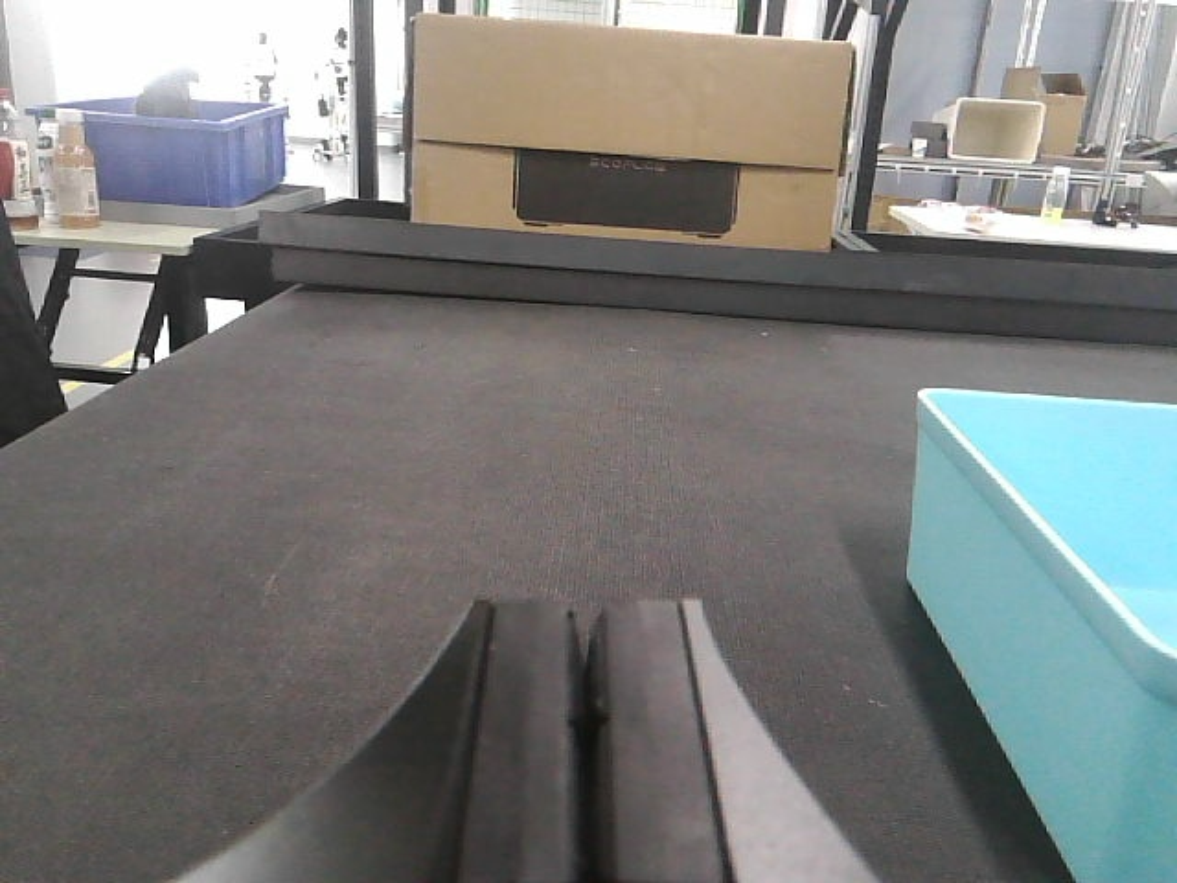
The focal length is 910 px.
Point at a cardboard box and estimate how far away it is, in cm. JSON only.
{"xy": [626, 129], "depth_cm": 96.7}
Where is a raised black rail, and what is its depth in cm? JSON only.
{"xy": [699, 276], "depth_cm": 99.0}
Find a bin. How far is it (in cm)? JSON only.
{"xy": [1067, 609], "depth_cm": 29.5}
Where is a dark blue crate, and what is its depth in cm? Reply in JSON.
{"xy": [168, 151], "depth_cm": 152.3}
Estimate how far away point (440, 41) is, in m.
0.947
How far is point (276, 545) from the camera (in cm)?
47.2
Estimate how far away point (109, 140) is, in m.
1.517
